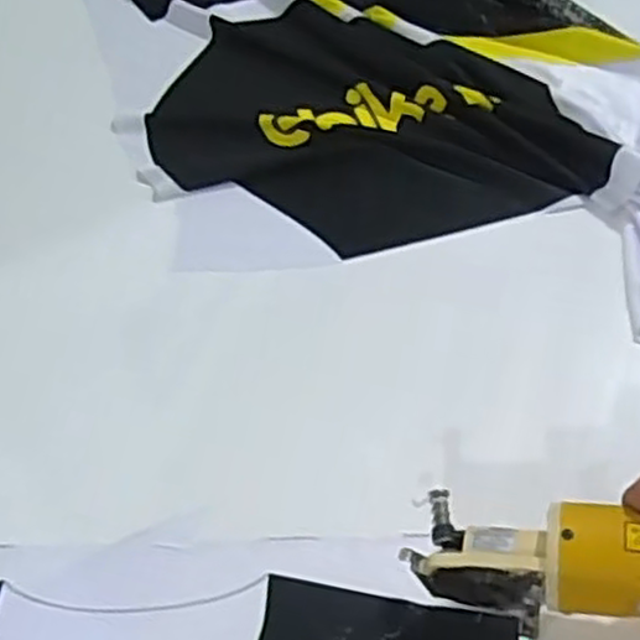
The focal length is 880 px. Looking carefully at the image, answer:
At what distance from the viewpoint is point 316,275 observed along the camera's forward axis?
0.729 meters

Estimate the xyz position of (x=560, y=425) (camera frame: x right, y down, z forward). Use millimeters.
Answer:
(174, 76, 622)

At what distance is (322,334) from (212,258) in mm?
132

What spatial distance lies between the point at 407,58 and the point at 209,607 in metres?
0.559

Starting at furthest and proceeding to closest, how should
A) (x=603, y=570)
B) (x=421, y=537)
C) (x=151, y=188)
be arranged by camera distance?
1. (x=151, y=188)
2. (x=421, y=537)
3. (x=603, y=570)

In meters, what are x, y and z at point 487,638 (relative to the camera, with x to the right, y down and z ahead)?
(0.102, 0.193, 0.531)

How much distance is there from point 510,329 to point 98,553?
1.086 feet

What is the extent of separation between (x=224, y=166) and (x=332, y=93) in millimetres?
139

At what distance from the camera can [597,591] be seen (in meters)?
0.468

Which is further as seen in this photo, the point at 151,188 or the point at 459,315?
the point at 151,188

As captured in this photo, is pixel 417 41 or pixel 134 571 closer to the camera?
pixel 134 571

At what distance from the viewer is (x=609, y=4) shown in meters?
0.934

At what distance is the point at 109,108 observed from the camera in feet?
3.003

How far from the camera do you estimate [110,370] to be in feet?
2.367

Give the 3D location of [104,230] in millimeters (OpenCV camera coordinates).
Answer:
(-189, -80, 806)

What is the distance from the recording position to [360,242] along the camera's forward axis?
0.751m

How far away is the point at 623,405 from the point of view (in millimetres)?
624

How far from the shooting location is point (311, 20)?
0.943 m

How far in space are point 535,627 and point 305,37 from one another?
2.104ft

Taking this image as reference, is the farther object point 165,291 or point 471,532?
point 165,291

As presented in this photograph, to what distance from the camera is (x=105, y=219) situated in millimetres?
813

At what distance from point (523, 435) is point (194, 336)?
0.272 metres

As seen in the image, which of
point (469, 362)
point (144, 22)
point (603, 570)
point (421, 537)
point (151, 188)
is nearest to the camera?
point (603, 570)
